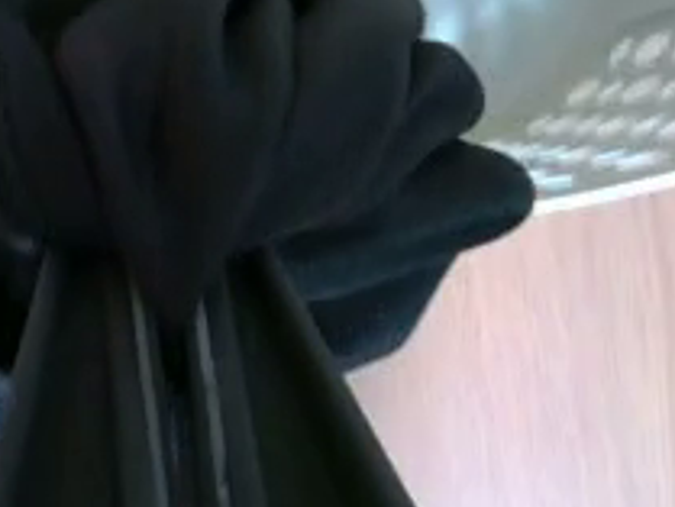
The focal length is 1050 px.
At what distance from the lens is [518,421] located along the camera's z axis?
751mm

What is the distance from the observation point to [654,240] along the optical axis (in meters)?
0.76

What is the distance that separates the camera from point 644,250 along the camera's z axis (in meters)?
0.76

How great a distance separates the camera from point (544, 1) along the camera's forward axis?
685mm

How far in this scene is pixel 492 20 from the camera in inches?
27.04

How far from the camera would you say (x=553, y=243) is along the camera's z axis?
0.75m

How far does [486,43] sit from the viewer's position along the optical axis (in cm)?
68.4

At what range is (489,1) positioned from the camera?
0.69 meters

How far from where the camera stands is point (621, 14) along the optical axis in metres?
0.65
